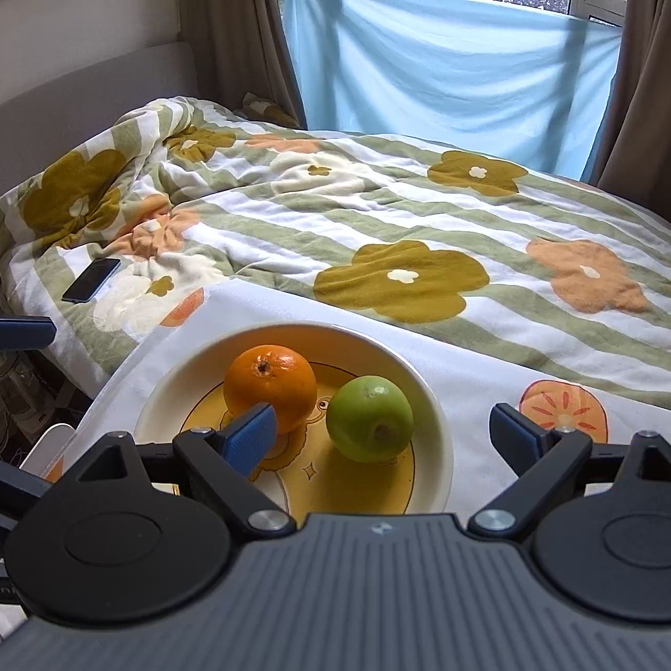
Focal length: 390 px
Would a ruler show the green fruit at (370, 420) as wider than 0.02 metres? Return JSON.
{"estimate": true}

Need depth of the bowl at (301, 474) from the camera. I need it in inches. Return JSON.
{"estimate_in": 8.9}

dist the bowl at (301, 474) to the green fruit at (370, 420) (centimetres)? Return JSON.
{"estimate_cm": 6.3}

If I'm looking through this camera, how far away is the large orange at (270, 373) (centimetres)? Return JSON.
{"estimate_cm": 22.2}

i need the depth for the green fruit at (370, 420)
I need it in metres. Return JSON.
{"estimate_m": 0.210}

